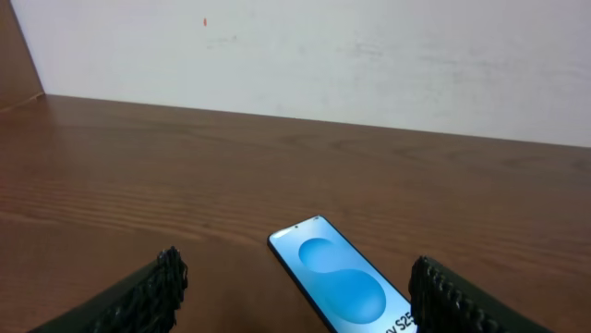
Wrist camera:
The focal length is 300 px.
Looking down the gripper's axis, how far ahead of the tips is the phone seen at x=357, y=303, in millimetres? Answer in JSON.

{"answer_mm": 111}

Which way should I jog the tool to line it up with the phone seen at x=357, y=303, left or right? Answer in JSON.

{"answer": "right"}

